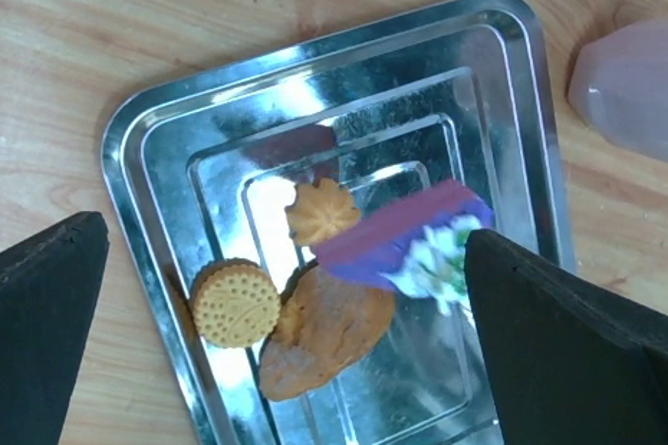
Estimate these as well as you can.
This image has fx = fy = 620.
the brown pastry @ (x=336, y=315) horizontal side vs hand	right
sideways offset of the purple cake slice from fingertips (centimetres)	right: 4.2
forward end effector travel left to the tray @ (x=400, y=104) (centimetres)	16.9
side offset from the gripper to the round cookie @ (x=236, y=297) (centimetres)	left: 2.8
L/R of the tray w.r.t. gripper	right
the purple cake slice along-axis distance ahead of gripper (centimetres)	4.5
